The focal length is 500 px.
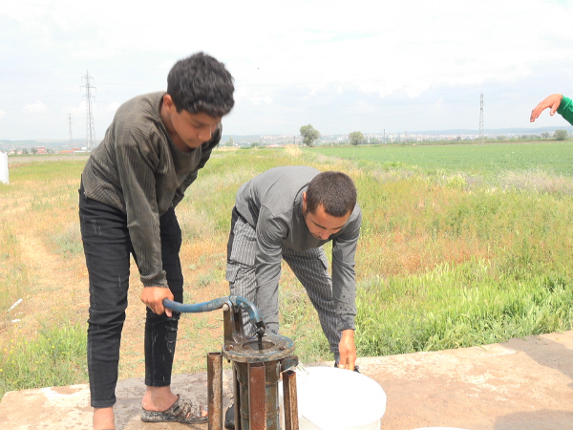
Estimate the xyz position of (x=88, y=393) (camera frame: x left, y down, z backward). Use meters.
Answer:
(1.03, 0.93, -2.56)

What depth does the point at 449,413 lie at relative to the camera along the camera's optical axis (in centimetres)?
247

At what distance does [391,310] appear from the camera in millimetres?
3873

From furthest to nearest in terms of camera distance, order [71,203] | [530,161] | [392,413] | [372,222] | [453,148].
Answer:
[453,148], [530,161], [71,203], [372,222], [392,413]

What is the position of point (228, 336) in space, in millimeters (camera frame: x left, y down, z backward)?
(192, 402, -1645)

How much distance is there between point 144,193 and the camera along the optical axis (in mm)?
1793

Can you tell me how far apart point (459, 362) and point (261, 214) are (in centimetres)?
163

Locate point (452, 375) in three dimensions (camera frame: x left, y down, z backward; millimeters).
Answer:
(-926, 896, -2851)

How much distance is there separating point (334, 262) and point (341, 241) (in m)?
0.11

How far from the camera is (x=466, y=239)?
6.16 metres

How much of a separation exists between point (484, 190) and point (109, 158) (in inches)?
327

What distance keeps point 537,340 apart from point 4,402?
10.4 ft

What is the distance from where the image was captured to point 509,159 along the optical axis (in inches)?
1303

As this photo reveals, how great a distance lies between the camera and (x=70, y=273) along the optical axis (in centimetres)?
685

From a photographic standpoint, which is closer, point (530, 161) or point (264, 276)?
point (264, 276)

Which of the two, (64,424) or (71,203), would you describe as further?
(71,203)

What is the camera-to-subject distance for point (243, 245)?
245cm

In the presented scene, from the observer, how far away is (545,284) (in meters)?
4.36

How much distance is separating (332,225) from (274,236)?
0.98 ft

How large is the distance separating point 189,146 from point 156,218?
0.29 m

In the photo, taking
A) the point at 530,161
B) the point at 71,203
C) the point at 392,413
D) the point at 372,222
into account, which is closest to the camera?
the point at 392,413

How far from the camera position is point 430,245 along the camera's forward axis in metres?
5.94

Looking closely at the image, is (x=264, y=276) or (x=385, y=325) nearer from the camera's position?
(x=264, y=276)
